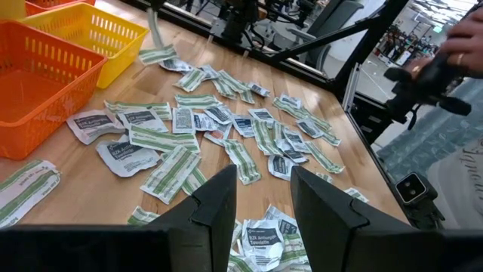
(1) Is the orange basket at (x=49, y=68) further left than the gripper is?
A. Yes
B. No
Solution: A
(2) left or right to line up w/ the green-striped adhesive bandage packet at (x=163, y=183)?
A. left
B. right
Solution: A
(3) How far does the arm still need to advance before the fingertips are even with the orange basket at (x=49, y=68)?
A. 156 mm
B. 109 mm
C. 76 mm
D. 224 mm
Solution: D
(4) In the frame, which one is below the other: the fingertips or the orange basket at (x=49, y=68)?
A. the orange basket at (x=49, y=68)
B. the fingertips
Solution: B
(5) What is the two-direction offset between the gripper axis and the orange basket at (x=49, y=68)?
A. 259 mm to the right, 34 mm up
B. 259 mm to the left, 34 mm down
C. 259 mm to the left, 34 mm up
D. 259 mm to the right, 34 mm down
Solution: C
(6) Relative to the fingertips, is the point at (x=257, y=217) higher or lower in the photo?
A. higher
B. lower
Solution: B
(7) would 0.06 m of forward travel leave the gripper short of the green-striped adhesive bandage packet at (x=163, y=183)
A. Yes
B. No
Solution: A
